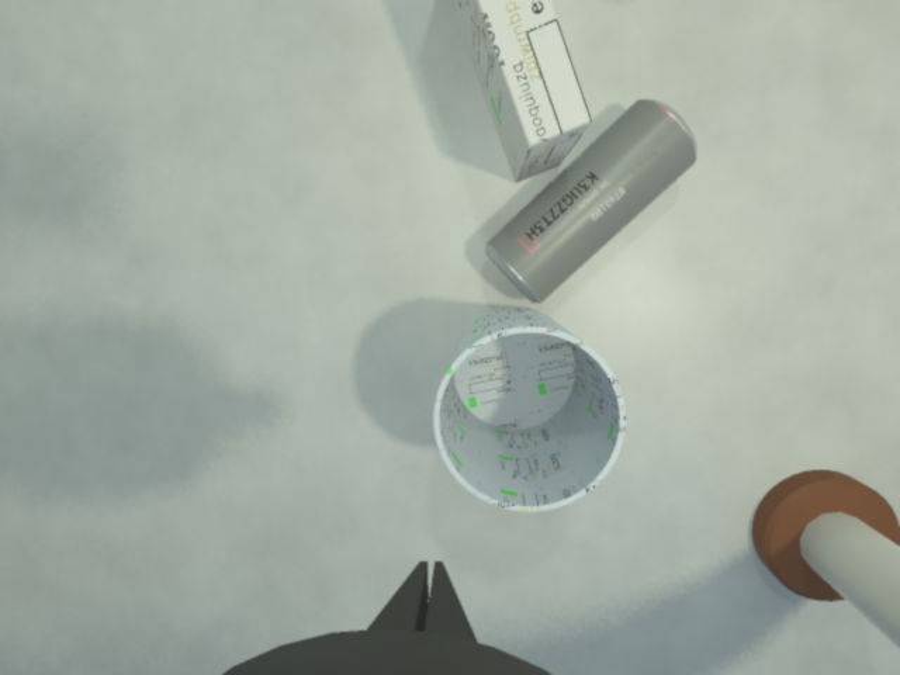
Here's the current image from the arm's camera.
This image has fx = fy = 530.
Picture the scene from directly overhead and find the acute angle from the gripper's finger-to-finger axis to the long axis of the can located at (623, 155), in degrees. 43 deg
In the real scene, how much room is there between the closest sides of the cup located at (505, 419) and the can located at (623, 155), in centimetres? 0.5 cm
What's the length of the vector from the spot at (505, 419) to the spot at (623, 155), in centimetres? 18.9 cm
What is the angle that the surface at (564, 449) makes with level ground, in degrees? 90 deg
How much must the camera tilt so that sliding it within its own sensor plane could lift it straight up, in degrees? 82 deg
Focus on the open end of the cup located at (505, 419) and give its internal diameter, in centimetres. 8.5 cm
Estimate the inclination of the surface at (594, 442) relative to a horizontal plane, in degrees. 90 deg
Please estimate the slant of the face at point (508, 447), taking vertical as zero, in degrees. 0 deg
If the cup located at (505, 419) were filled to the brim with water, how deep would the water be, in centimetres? 12.3 cm
